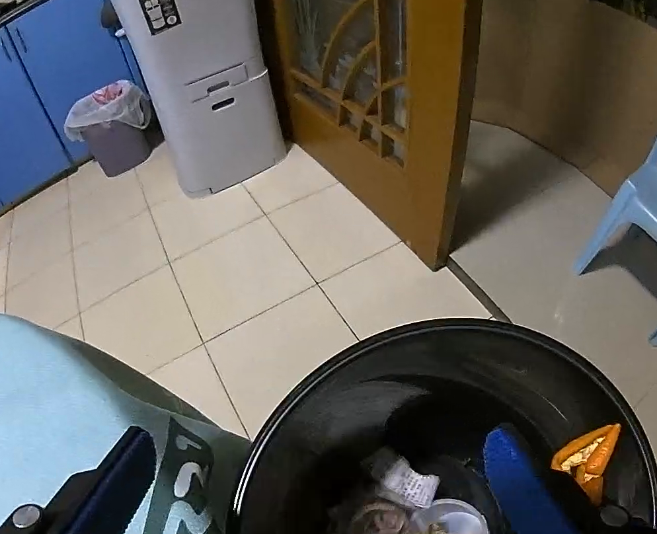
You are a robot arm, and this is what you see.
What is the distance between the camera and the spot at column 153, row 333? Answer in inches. 35.6 inches
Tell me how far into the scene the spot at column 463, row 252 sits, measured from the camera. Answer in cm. 94.9 centimeters
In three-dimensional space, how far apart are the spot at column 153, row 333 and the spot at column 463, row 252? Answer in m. 0.770 meters
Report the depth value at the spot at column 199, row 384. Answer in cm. 80.7 centimeters
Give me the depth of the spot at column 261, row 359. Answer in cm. 83.8 centimeters
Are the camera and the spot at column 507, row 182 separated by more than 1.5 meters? no
